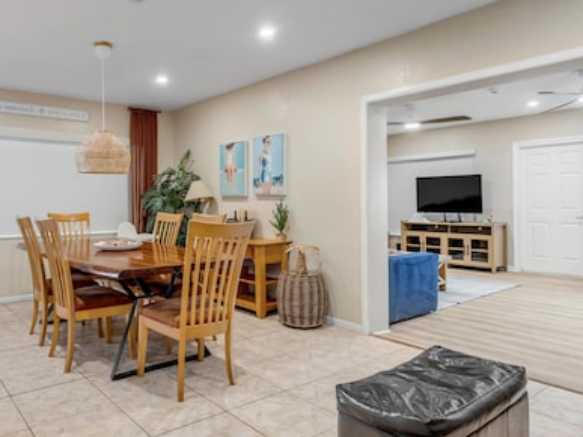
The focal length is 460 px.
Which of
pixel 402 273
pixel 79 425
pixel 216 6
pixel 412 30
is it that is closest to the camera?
pixel 79 425

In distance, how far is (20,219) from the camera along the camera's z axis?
3.30 metres

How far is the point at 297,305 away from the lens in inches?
167

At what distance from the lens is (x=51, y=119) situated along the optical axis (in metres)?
5.18

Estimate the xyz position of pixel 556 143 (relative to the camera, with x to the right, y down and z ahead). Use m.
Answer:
(3.86, -1.13, 7.49)

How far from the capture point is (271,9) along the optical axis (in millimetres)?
3175

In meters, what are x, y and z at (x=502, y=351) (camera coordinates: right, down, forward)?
(1.56, 1.01, 3.82)

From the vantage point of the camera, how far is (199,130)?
598cm

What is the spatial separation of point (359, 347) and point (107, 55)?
3238 millimetres

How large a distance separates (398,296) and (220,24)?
9.79 ft

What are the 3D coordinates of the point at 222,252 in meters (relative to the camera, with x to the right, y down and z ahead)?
(-0.43, 0.20, 2.73)

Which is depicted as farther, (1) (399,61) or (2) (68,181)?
(2) (68,181)

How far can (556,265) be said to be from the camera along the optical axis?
7.57 metres

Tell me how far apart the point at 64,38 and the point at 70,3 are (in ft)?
2.25

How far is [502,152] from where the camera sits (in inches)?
316

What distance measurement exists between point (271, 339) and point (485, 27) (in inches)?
112

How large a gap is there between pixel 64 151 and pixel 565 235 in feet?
23.6

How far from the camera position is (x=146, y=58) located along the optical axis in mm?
4008

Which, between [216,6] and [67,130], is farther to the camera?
[67,130]

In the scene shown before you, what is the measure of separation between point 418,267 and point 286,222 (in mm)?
1382

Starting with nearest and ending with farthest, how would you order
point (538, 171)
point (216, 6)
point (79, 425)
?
1. point (79, 425)
2. point (216, 6)
3. point (538, 171)

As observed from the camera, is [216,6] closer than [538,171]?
Yes

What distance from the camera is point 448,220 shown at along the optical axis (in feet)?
28.0
